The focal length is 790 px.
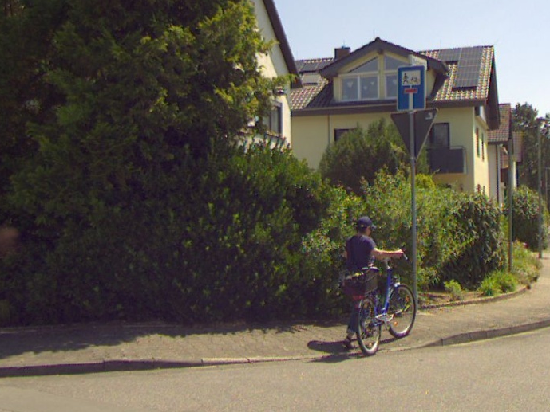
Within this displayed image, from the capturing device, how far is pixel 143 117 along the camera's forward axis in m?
10.1

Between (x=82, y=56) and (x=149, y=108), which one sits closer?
(x=149, y=108)

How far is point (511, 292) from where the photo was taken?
14.0 metres

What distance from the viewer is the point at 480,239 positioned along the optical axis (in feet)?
50.5

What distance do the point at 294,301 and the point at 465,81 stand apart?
92.4 feet

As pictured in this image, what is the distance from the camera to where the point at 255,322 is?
1023cm

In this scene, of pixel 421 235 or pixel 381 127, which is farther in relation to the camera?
pixel 381 127

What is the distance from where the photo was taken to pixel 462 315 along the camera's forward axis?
10.7 meters

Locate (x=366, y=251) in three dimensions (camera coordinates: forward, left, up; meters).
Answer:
(9.39, -1.08, -0.52)

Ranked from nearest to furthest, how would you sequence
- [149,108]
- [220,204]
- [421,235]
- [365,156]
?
[149,108]
[220,204]
[421,235]
[365,156]

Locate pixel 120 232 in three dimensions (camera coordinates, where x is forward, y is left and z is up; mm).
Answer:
(9741, 1909, -308)

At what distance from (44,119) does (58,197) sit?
1448 mm

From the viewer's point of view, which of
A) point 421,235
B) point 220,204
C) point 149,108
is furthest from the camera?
point 421,235

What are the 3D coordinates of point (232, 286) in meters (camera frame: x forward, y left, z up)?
(10.19, 0.54, -1.00)

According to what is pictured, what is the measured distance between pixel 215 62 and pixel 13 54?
266cm

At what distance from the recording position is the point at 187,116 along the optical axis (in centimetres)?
1002

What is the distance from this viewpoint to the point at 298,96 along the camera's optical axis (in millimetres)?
38914

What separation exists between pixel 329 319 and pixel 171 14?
4485 mm

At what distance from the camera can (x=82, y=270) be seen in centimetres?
956

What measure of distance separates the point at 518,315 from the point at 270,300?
350 centimetres

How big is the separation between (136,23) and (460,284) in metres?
6.76

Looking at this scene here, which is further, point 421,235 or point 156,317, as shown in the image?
point 421,235

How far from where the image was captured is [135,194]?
10121mm
